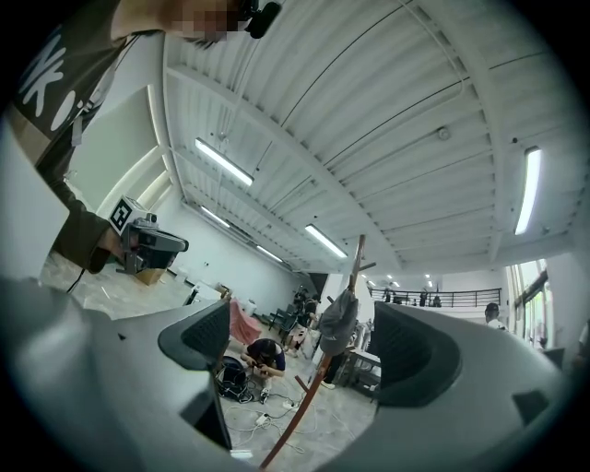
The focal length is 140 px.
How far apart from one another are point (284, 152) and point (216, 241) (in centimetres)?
468.2

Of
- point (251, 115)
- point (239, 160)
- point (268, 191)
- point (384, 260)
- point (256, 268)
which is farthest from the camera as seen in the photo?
point (256, 268)

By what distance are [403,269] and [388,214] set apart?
5.390 ft

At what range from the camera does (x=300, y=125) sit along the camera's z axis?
1377 millimetres

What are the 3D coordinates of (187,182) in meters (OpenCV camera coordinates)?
(-3.569, -1.710, 3.736)

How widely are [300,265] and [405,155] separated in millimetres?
4664

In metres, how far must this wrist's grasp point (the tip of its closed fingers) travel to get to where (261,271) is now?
5.810

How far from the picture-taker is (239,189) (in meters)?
3.012

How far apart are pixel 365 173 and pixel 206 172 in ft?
10.511

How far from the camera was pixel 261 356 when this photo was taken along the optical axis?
1394 mm

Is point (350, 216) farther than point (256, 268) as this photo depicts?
No

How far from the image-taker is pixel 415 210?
1603 mm

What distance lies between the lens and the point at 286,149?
151.4cm

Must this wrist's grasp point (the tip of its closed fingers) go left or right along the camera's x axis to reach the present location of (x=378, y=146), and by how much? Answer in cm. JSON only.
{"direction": "right", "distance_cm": 87.2}

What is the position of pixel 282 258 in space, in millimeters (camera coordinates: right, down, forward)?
(-525, 932, 5219)

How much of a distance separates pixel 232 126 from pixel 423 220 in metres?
3.157

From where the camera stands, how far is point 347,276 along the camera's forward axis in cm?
374.0

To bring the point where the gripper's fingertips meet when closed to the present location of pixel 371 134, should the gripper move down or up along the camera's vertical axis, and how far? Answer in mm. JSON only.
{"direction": "up", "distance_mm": 1068}

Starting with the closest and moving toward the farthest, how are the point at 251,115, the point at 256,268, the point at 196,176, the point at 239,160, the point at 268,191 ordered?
the point at 251,115
the point at 239,160
the point at 268,191
the point at 196,176
the point at 256,268

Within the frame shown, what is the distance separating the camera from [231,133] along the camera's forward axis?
1758 millimetres

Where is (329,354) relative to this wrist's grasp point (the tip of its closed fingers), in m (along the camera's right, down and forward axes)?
(0.147, 0.454, 0.364)

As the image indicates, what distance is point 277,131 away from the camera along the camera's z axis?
1.424 m

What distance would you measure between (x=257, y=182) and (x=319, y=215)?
4.470 feet

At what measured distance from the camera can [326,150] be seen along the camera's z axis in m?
1.524

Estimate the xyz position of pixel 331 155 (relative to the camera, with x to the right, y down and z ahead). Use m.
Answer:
(0.430, -0.967, 1.550)

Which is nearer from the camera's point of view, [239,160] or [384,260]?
[239,160]

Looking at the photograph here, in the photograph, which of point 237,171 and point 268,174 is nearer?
point 237,171
